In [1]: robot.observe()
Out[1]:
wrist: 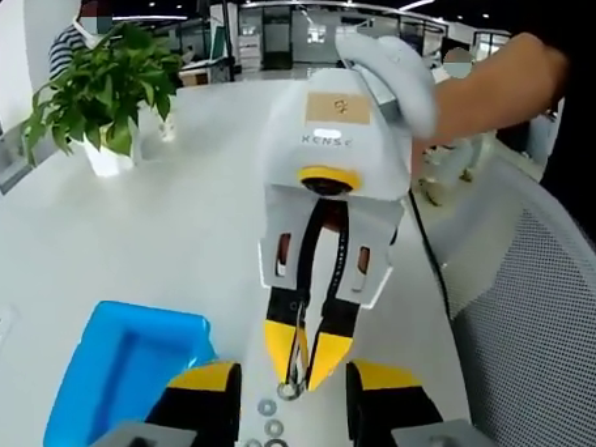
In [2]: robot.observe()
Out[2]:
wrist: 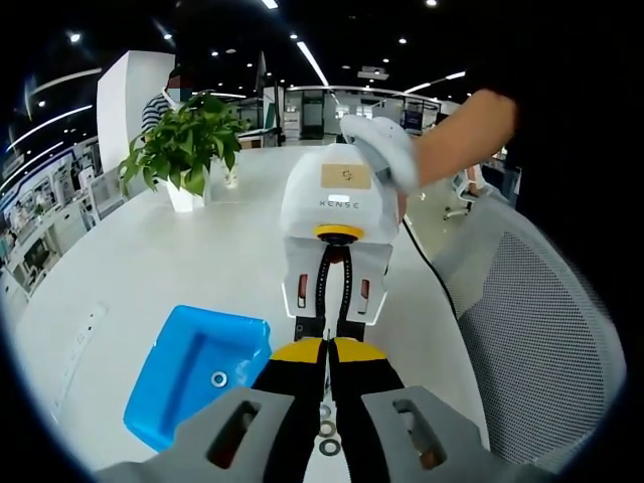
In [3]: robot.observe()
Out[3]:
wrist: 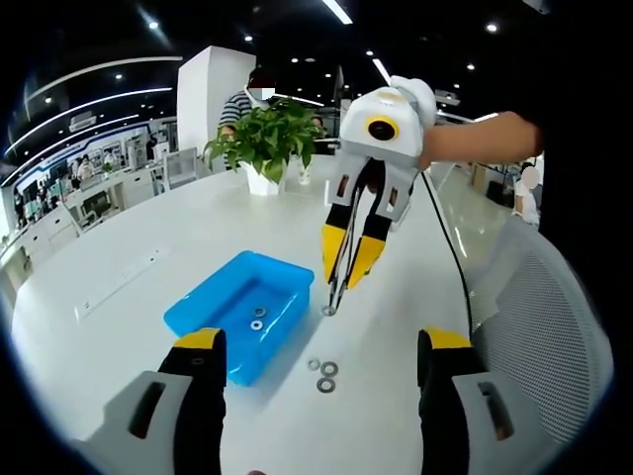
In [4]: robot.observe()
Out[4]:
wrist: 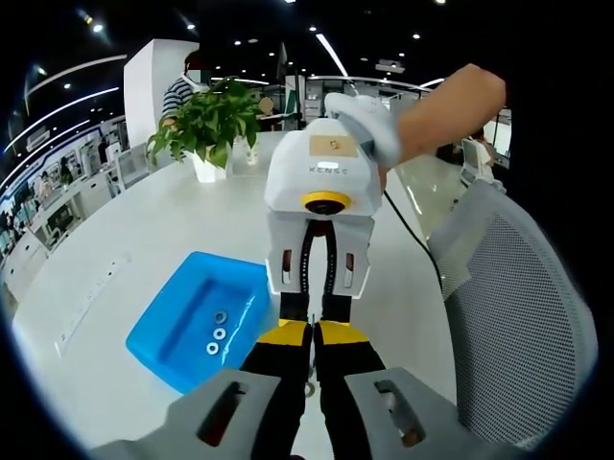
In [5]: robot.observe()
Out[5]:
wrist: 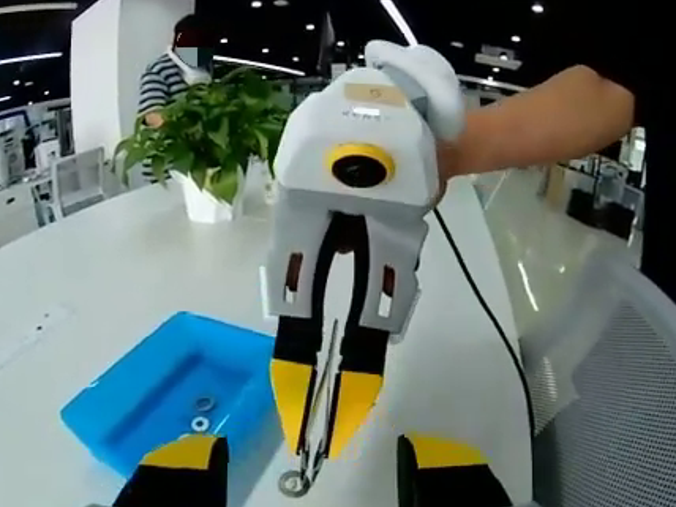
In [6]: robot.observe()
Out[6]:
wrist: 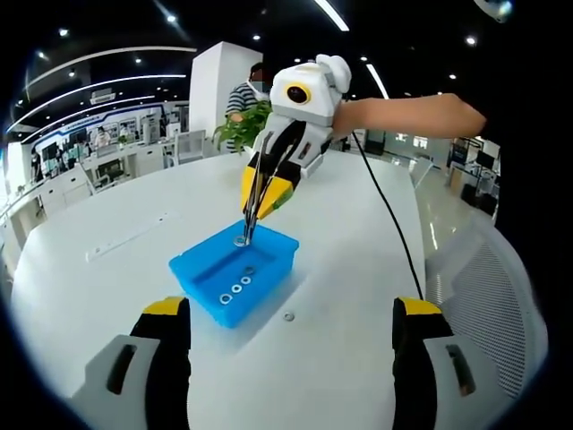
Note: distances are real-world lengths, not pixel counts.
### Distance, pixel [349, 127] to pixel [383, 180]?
787 mm

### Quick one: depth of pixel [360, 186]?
761 mm

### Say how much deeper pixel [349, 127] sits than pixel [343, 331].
31 mm

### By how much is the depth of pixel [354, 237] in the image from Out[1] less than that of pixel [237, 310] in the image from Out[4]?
73 mm

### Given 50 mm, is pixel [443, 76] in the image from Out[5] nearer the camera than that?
no

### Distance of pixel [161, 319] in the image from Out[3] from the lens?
227 mm

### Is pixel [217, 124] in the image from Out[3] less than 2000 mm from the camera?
no

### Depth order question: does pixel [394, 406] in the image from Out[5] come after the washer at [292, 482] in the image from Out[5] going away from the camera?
yes

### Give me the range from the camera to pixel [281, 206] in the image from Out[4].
125 mm

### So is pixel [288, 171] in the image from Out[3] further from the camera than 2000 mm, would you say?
no

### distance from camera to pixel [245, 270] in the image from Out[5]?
504 mm

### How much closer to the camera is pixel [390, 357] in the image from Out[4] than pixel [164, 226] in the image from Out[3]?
315 mm

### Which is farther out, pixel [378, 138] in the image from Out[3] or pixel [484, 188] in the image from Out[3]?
pixel [484, 188] in the image from Out[3]

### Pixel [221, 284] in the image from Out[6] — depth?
263 mm

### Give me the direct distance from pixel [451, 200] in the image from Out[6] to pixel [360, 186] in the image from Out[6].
4476 mm

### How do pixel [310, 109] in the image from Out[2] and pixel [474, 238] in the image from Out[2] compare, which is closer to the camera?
pixel [474, 238] in the image from Out[2]

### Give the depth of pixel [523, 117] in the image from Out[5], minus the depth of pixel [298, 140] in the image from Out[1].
124 mm

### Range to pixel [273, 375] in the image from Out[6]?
150 mm

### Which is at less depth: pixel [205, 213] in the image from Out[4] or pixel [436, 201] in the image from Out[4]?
pixel [205, 213] in the image from Out[4]

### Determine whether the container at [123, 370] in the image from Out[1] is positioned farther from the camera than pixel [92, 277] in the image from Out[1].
no

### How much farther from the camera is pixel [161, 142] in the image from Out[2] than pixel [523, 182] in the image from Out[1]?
134 mm

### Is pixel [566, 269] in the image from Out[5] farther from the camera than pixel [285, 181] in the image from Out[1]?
yes

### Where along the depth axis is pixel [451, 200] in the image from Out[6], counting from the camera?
3349 mm

